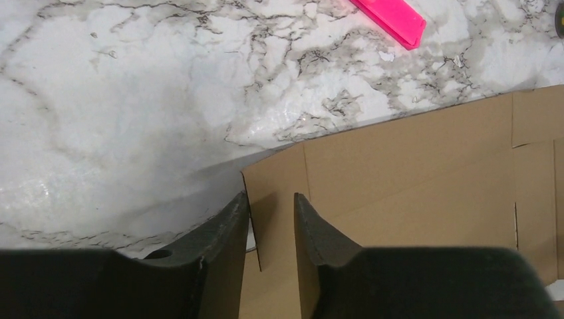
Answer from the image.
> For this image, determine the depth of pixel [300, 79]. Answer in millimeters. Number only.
186
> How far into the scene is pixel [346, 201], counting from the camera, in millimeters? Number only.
207
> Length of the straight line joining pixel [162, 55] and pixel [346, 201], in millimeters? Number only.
149
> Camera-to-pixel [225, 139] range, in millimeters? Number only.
167
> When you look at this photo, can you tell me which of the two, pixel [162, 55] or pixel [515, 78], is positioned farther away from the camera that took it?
pixel [515, 78]
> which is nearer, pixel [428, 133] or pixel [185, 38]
pixel [185, 38]
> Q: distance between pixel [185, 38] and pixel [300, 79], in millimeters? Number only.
72
